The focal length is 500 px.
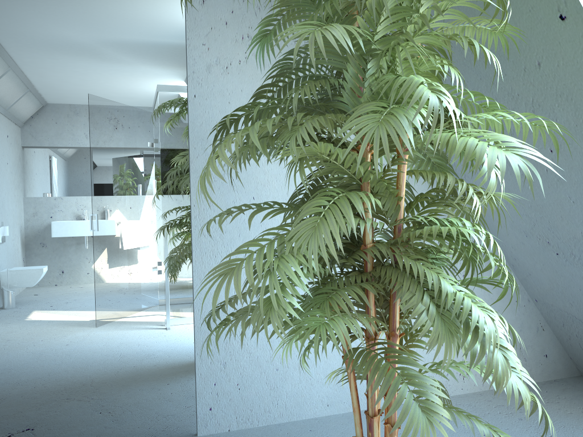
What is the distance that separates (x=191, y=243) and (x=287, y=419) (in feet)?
3.17

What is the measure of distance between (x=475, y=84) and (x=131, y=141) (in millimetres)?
1474

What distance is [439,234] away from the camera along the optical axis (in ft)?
4.21

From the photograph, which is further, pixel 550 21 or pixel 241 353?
pixel 241 353

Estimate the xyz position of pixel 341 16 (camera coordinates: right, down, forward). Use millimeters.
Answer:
(126, -510, 1276)

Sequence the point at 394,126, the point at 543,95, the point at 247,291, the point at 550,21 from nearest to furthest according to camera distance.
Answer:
the point at 394,126
the point at 247,291
the point at 550,21
the point at 543,95

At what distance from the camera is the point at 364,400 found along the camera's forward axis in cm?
255

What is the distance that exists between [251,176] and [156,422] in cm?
119

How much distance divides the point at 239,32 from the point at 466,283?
1561 millimetres

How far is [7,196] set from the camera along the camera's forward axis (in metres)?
2.06

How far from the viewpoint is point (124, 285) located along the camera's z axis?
7.23ft

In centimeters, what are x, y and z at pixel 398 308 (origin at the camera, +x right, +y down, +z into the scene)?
(29, 24, 134)

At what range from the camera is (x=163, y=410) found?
7.42ft

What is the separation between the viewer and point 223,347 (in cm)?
232

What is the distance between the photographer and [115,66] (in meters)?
2.17

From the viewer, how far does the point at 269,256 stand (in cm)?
111

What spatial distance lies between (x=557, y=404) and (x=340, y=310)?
191cm

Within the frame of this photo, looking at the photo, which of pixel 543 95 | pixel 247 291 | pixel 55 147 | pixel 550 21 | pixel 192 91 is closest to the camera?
pixel 247 291

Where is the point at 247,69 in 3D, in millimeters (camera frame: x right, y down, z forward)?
(-204, -690, 2332)

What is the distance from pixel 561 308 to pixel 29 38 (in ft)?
9.32

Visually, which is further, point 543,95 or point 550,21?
point 543,95

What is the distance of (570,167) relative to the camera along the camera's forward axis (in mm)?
1956

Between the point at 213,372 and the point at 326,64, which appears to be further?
the point at 213,372
